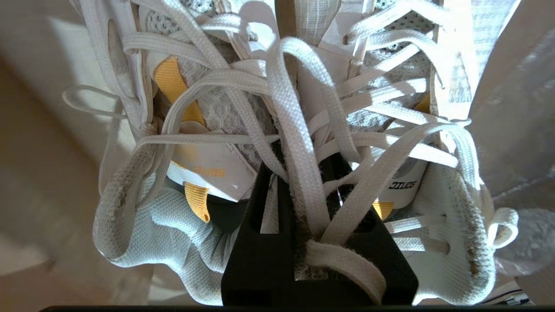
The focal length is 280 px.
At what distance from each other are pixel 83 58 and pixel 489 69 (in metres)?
0.422

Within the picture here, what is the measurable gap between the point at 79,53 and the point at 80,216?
0.165 meters

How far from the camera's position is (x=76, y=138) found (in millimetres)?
280

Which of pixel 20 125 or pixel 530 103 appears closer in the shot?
pixel 20 125

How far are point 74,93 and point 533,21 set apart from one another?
46.7 centimetres

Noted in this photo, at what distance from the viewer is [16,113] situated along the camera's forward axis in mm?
241

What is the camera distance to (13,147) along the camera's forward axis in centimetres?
24.2

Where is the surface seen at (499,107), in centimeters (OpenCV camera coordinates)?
(29.1, -6.6, 36.5)

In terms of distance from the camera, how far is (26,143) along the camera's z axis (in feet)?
0.818

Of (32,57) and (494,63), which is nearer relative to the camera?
(32,57)

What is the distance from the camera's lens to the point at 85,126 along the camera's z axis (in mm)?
275

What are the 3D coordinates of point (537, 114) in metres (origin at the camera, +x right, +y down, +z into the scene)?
(0.353, -0.059, 0.380)

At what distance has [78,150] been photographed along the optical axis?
28.7 cm

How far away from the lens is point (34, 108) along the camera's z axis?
25.0 centimetres

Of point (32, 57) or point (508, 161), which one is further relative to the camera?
point (508, 161)

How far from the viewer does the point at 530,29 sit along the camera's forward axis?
30.2 cm

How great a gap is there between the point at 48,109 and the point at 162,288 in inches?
13.32

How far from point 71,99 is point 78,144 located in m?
0.052

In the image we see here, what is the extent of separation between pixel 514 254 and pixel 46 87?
690mm

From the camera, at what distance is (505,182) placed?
17.88 inches

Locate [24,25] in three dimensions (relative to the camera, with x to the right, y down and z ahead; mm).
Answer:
(-193, -100, 212)
